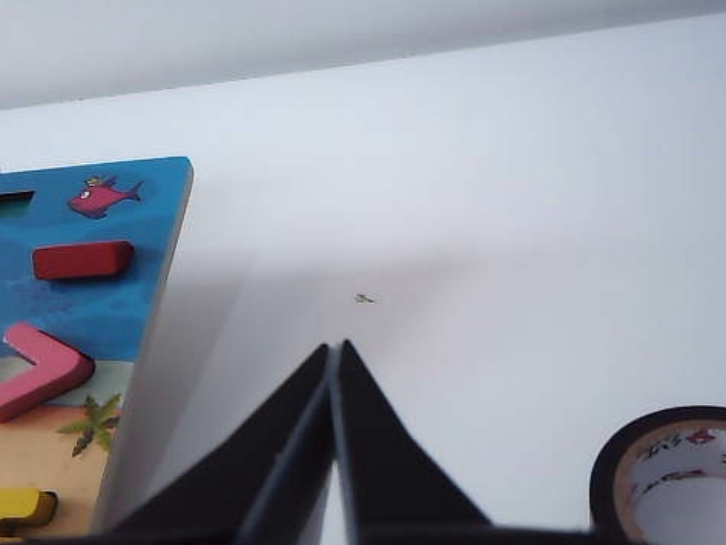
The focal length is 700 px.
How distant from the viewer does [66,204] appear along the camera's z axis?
285 mm

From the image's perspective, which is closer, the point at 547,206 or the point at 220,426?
the point at 220,426

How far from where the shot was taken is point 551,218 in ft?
1.037

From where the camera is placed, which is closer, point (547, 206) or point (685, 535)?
point (685, 535)

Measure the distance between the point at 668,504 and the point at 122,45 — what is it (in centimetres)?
50.4

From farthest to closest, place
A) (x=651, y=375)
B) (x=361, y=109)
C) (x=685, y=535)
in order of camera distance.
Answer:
(x=361, y=109)
(x=651, y=375)
(x=685, y=535)

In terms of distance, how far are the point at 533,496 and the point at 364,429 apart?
13.6 cm

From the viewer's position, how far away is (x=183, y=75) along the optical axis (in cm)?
55.6

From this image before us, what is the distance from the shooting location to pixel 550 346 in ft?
0.830

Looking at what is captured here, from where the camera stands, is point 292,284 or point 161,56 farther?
point 161,56

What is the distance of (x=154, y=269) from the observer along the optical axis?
0.257 metres

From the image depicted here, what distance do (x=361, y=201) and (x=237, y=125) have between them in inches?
5.93

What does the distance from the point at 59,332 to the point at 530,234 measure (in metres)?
0.194

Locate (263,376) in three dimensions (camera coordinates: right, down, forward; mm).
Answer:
(-38, 40, 268)

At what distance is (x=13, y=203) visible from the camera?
29.2 cm

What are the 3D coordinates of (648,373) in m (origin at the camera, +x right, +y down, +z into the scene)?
(0.096, 0.034, 0.235)

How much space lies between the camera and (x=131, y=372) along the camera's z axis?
23.3 cm

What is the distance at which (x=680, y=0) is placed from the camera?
49.2 centimetres

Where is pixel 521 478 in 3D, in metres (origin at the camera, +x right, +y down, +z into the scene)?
(0.047, 0.062, 0.212)

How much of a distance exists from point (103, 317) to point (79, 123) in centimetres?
32.9

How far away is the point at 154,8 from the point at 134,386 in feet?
1.259

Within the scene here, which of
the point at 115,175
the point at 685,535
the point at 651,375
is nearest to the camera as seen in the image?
the point at 685,535

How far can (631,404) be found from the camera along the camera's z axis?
226 millimetres
